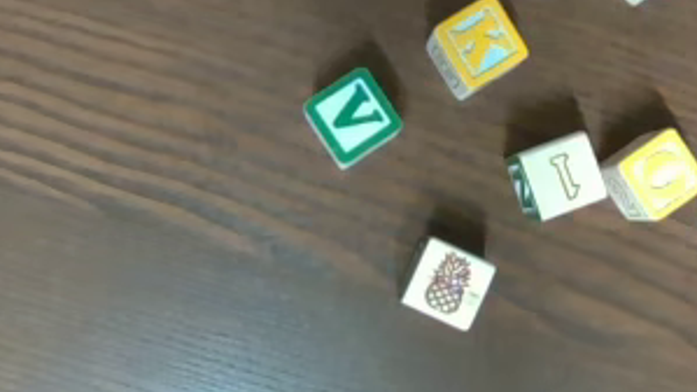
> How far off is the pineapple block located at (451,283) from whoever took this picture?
30.8 centimetres from the camera.
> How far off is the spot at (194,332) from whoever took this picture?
33.6 centimetres from the camera.
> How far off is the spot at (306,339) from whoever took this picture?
33.6 centimetres from the camera.
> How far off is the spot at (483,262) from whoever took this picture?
30.8 centimetres from the camera.
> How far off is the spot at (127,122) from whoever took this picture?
33.8 centimetres from the camera.
